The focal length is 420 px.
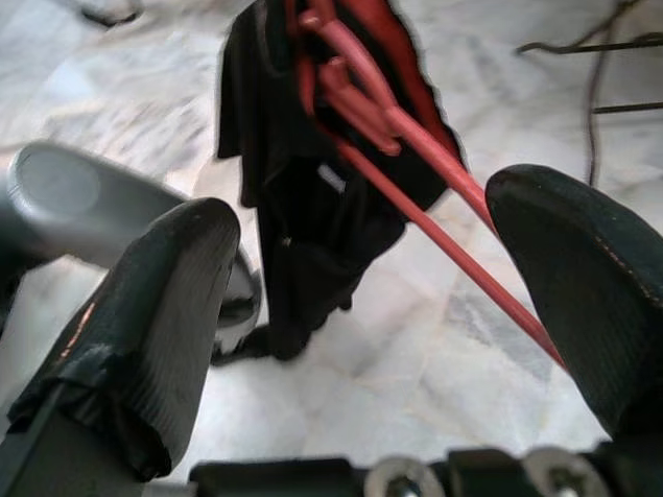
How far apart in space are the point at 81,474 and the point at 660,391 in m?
0.09

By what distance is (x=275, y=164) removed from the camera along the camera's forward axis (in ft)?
1.08

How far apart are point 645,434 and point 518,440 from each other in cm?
82.8

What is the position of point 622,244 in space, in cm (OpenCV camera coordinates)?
(4.5, -0.1, 6.5)

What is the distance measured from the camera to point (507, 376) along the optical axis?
82.8 cm

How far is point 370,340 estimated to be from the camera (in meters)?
0.88

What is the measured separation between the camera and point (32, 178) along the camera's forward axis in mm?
302

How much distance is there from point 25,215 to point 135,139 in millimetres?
1035

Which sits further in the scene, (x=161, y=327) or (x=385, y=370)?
(x=385, y=370)

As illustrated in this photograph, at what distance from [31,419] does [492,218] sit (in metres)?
0.10

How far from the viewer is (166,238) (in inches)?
2.83

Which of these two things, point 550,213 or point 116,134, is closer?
point 550,213

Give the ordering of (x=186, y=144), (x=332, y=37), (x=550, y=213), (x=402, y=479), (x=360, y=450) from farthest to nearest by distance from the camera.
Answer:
1. (x=186, y=144)
2. (x=360, y=450)
3. (x=332, y=37)
4. (x=550, y=213)
5. (x=402, y=479)

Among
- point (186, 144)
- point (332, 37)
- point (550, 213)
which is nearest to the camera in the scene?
point (550, 213)

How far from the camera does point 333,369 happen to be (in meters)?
0.86

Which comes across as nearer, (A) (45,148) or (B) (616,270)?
(B) (616,270)

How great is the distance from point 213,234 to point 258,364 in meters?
0.83

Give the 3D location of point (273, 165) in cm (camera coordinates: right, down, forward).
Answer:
(-4.6, -6.6, 33.2)

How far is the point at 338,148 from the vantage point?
0.30 m

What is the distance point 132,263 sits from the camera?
2.64 inches

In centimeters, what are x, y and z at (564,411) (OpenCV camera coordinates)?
(43.5, 30.5, 78.8)

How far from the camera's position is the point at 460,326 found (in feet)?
2.91

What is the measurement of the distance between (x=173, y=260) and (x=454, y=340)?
872 millimetres
